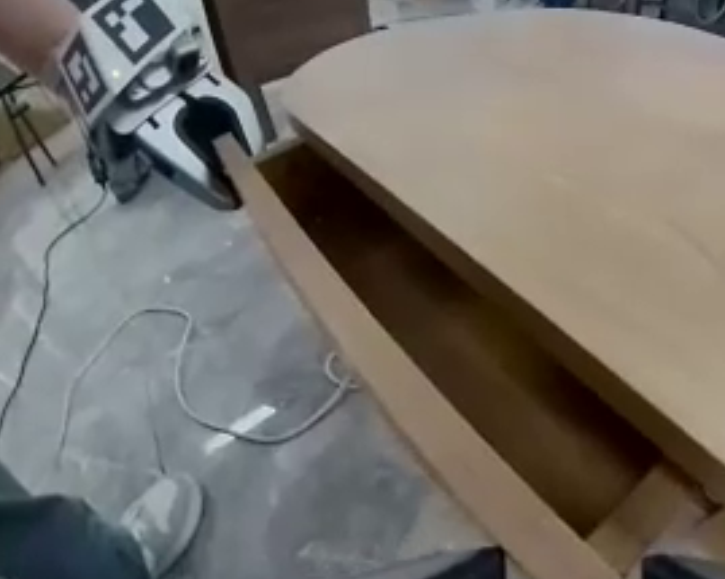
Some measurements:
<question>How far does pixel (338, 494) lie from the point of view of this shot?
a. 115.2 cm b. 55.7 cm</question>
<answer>b. 55.7 cm</answer>
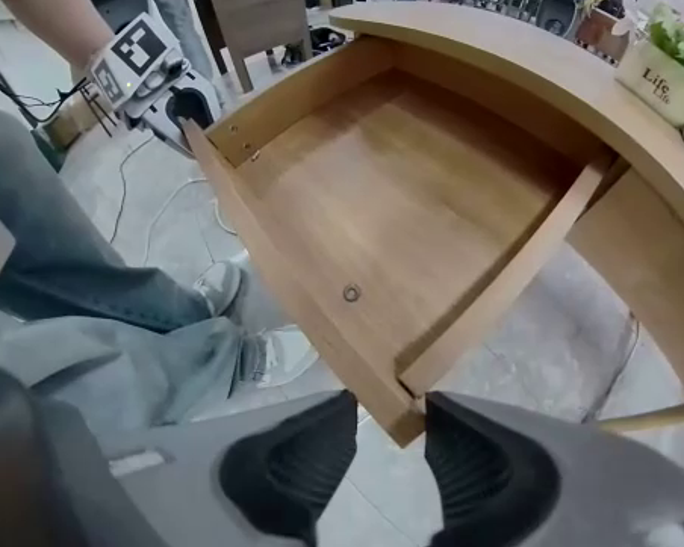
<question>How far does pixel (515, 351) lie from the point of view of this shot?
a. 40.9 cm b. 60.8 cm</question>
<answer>a. 40.9 cm</answer>
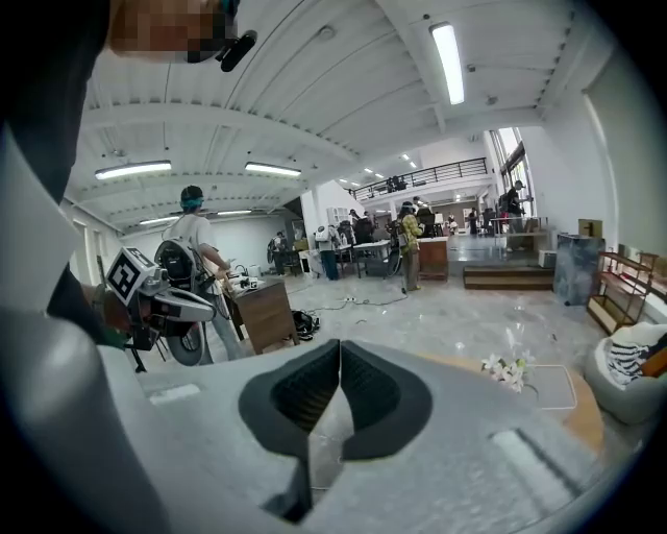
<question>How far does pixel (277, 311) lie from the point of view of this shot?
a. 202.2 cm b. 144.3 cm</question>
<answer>b. 144.3 cm</answer>
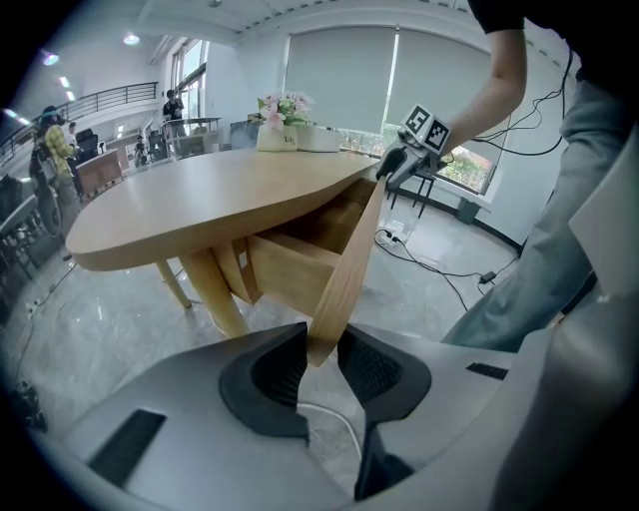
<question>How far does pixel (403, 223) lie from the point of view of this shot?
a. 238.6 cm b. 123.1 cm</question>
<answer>b. 123.1 cm</answer>
